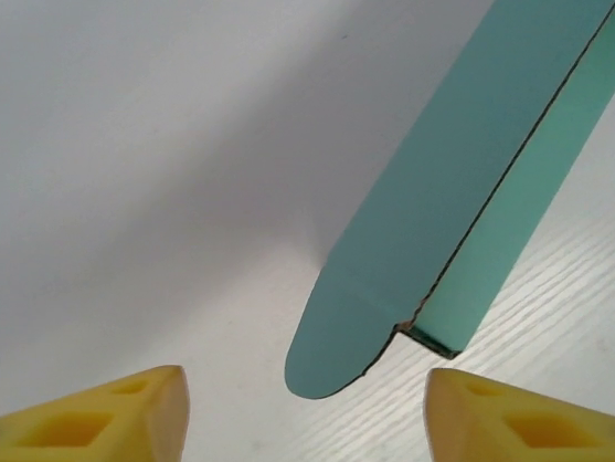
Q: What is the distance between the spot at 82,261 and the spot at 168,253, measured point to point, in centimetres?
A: 4.5 cm
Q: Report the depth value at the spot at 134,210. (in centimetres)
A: 22.7 cm
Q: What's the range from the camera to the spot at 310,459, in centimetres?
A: 22.2 cm
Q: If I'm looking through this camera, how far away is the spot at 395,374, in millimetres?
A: 225 mm
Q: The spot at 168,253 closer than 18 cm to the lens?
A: Nope
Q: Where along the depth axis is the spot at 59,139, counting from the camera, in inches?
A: 8.9 in
